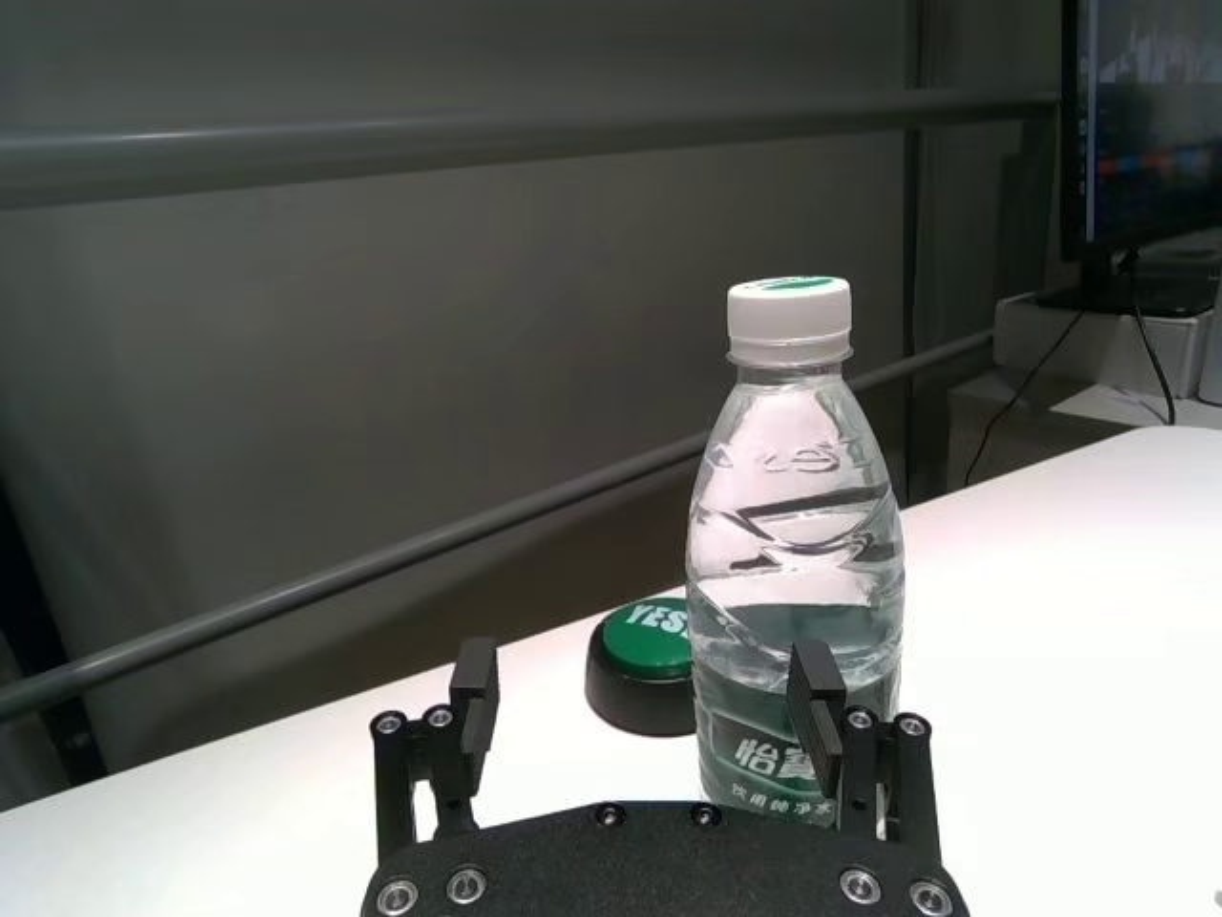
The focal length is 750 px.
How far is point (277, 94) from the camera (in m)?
0.717
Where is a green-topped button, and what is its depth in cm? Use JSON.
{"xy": [648, 660], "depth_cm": 36.9}
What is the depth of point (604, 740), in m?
0.370
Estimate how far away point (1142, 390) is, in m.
0.967
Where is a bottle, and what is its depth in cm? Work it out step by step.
Location: (797, 554)
Edge pixels: (686, 551), (904, 551)
Size in the image = 904 - 686 = 218 px
Physical size ~ 5.9 cm
Distance from the camera = focal length * physical size / size in the image = 750 * 5.9 / 218 = 20.3 cm
